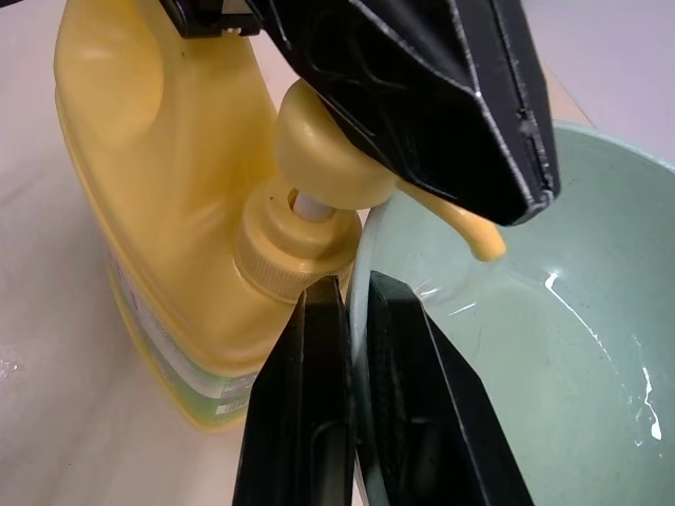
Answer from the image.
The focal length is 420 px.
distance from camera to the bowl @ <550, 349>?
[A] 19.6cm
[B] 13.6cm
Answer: [B]
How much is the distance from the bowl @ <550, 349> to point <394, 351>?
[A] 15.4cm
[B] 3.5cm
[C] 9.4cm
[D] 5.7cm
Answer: [C]
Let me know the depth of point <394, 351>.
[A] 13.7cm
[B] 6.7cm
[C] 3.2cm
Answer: [B]
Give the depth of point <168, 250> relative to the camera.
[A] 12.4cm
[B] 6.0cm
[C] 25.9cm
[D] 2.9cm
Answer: [A]
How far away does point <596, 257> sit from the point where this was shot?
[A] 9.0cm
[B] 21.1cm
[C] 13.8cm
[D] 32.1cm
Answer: [C]
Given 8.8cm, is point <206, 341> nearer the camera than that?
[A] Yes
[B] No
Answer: [B]
